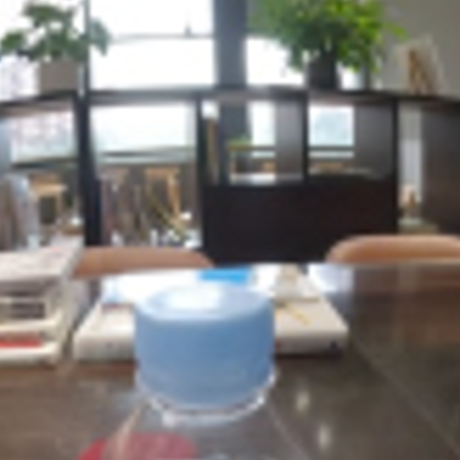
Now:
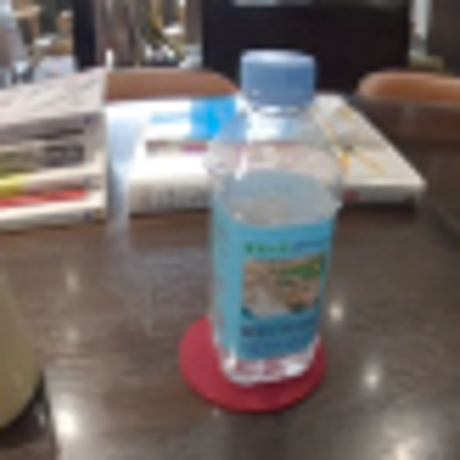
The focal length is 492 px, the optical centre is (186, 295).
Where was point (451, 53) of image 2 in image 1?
[444, 215]
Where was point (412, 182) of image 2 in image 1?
[334, 328]
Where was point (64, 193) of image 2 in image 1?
[23, 341]
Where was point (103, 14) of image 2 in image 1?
[109, 197]
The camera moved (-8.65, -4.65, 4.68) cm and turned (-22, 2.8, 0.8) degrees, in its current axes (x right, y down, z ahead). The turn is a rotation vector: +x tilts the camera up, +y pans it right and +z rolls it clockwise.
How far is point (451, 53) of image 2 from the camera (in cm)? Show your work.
In image 1: (444, 215)
Lens distortion: too large to triangulate
Depth ≈ 166.8 cm
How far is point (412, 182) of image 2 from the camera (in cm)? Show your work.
In image 1: (334, 328)
Lens distortion: too large to triangulate
Depth ≈ 42.8 cm
